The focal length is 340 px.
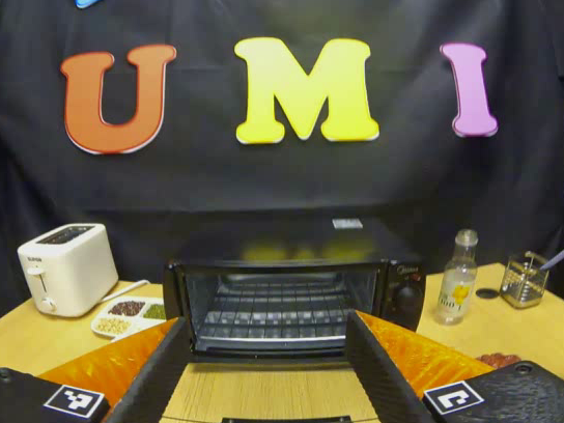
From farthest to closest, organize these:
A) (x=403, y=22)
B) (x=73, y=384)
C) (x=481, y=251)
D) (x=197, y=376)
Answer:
(x=481, y=251) → (x=403, y=22) → (x=197, y=376) → (x=73, y=384)

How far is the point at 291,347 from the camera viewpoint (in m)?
0.418

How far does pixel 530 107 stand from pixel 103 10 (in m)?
1.215

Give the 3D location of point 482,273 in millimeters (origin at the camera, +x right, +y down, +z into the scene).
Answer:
(461, 173, 654)

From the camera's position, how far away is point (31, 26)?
0.544m

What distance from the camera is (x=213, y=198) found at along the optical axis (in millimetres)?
727

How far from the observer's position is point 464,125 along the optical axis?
709 millimetres

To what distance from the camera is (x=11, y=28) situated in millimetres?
513

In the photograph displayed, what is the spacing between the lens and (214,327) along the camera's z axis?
0.457 metres

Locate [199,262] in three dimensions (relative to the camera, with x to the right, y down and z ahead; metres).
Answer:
(-0.096, 0.070, 0.379)

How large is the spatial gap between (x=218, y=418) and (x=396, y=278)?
288 mm

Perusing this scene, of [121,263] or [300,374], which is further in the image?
[121,263]

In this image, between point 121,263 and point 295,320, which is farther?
point 121,263

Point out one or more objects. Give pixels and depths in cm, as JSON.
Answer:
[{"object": "black electric oven", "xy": [283, 297], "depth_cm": 55.5}, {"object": "white toaster", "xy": [65, 269], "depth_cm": 47.8}]

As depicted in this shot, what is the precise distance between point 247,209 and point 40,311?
51.4 cm

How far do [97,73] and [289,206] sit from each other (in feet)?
1.944

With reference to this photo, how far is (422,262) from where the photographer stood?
14.39 inches

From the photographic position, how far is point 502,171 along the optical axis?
742 millimetres
